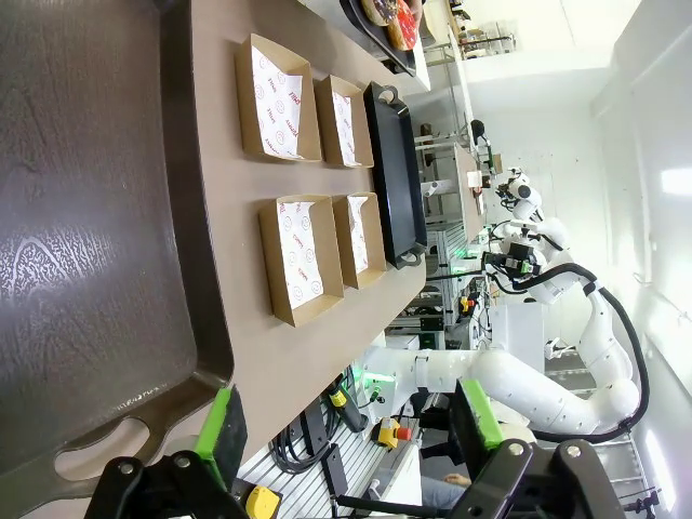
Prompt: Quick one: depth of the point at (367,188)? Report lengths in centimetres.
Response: That's 72 cm.

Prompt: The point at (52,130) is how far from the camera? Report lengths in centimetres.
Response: Roughly 21 cm from the viewpoint.

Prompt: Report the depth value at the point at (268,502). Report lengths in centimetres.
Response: Its depth is about 56 cm.

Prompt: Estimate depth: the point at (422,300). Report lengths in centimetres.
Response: 284 cm from the camera.

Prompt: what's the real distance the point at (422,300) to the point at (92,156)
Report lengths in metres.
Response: Approximately 2.73 m.

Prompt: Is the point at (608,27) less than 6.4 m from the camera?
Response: yes

